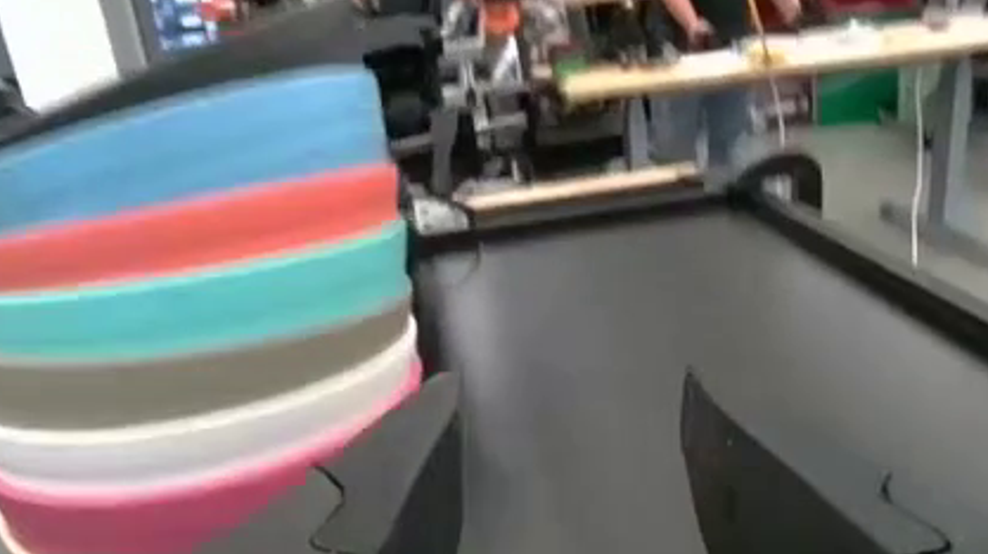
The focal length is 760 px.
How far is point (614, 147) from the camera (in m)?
2.709
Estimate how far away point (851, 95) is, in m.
4.253
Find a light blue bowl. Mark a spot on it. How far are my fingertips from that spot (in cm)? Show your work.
Where the fingertips would meet: pixel (574, 400), depth ~ 10.9 cm
Light blue bowl: pixel (283, 126), depth ~ 20.1 cm
Forward = object depth - fingertip depth = 20.1 - 10.9 = 9.2 cm
Right of the fingertips ~ -6.8 cm
Down from the fingertips ~ -5.7 cm
Distance = sqrt(forward**2 + right**2 + down**2) = sqrt(9.2**2 + (-6.8)**2 + (-5.7)**2) = 12.8 cm
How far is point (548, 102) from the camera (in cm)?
256.9
